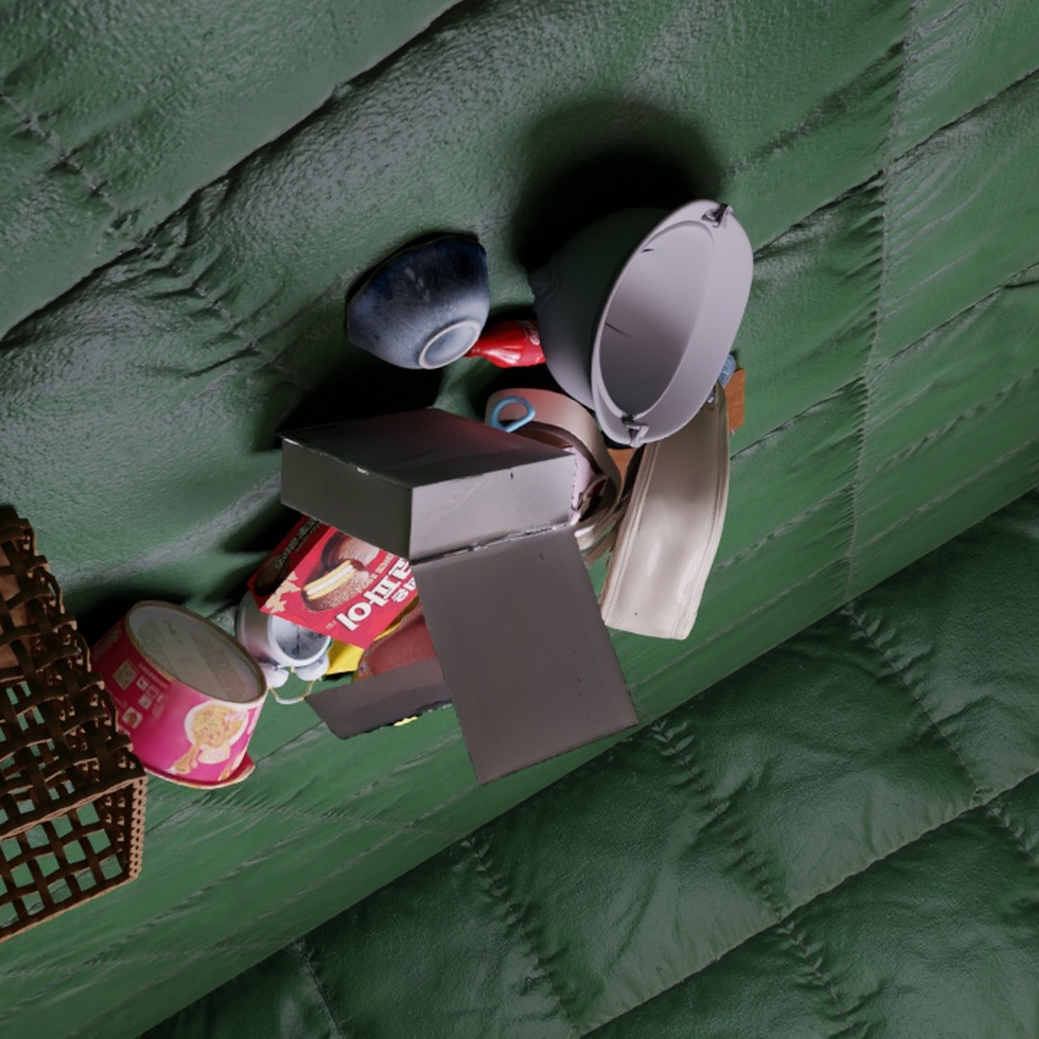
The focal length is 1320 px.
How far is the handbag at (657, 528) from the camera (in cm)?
119.1
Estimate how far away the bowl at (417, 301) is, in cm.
91.6
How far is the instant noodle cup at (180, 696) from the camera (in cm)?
113.1
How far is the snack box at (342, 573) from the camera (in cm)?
115.7
